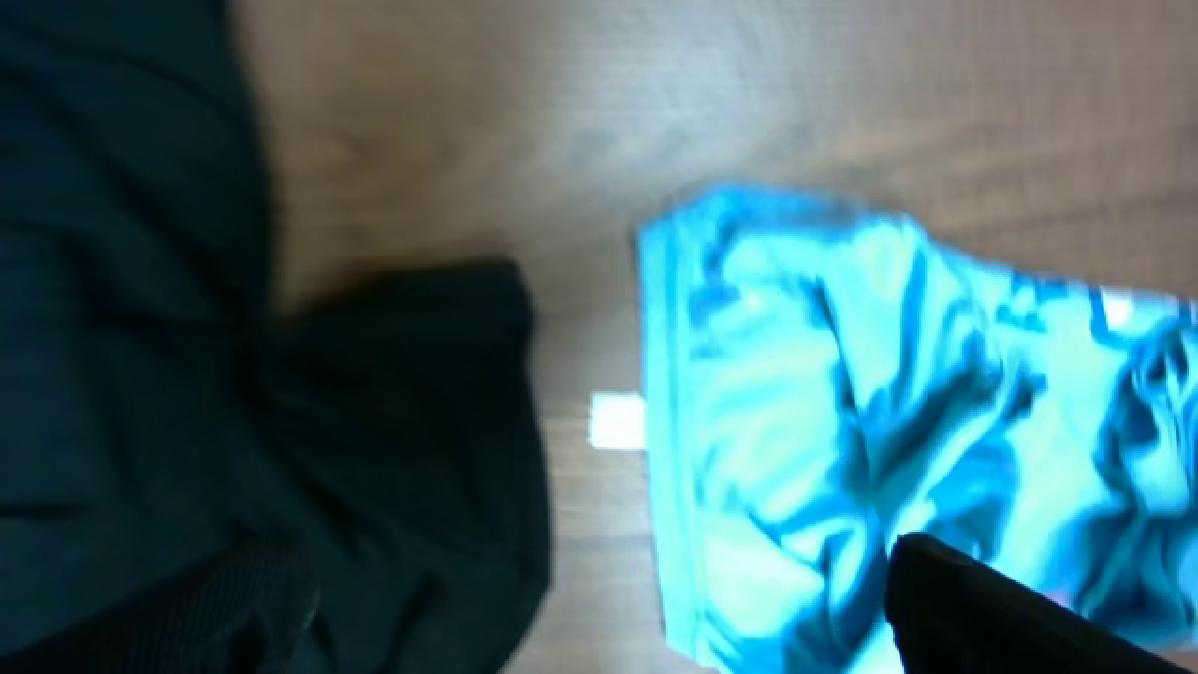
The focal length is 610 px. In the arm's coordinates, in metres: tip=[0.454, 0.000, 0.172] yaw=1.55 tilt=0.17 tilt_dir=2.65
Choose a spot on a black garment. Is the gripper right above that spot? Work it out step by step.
Black garment: pixel (214, 429)
Where the gripper would land: (567, 293)
Gap right in the image: about -0.144 m
Gap up in the image: about -0.050 m
Image right, in the arm's axes = (cos(yaw), sin(yaw)) = (cos(1.55), sin(1.55)) = (0.021, 1.000)
Image up, in the arm's axes = (-sin(yaw), cos(yaw)) = (-1.000, 0.021)
Move = gap right * image right + gap up * image up = -0.144 * (0.021, 1.000) + (-0.050) * (-1.000, 0.021) = (0.047, -0.145) m
New position = tip + move = (0.454, 0.000) + (0.047, -0.145) = (0.501, -0.145) m
Distance to move = sqrt(0.047^2 + (-0.145)^2) = 0.152 m
Lined up (within 0.02 m)? 0.152 >= 0.02, so no
